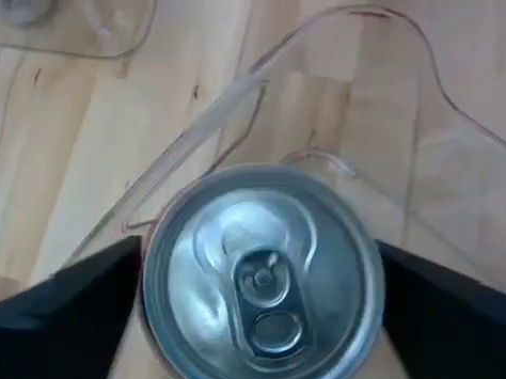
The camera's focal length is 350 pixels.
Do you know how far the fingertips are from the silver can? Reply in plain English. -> Estimated at 2.6 cm.
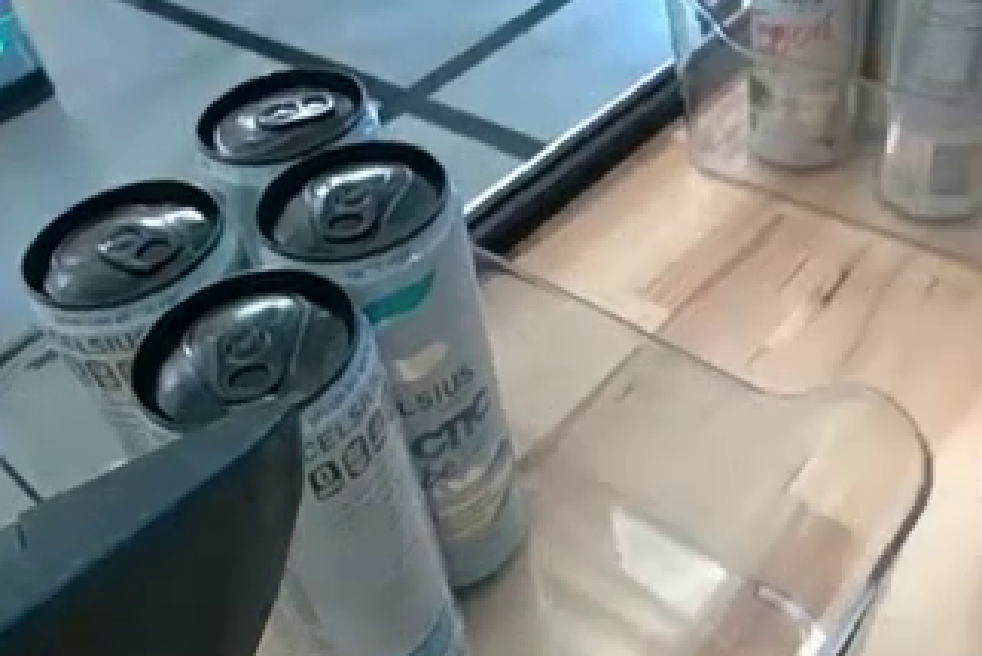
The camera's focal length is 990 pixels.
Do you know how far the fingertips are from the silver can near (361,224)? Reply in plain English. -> Estimated at 18.0 cm.
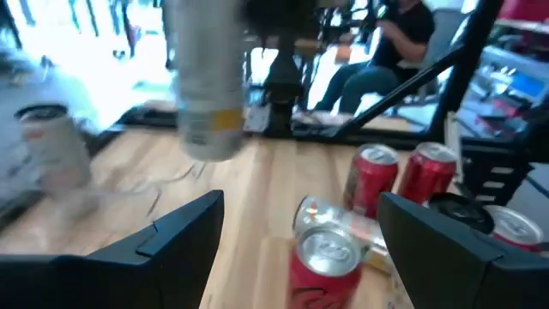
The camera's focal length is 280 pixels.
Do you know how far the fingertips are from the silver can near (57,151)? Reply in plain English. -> Estimated at 37.6 cm.
